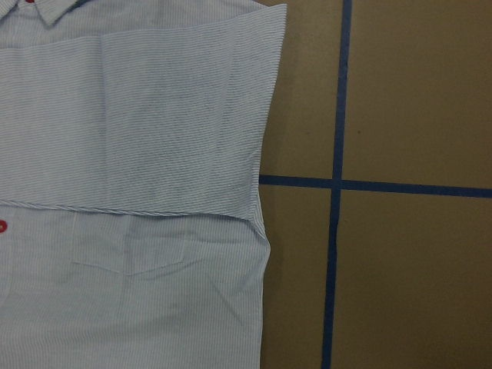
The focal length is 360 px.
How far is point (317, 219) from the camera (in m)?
0.37
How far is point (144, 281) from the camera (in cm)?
34.6
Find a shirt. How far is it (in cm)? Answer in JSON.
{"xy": [135, 101], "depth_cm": 35.8}
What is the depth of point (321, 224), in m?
0.37
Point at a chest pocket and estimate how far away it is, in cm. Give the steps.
Pixel: (128, 245)
Endpoints: (71, 242), (184, 247)
Size in the image = sqrt((184 - 71)^2 + (247 - 242)^2) = 113 px
Physical size: about 11.0 cm
Depth = focal length * physical size / size in the image = 360 * 11.0 / 113 = 35.0 cm
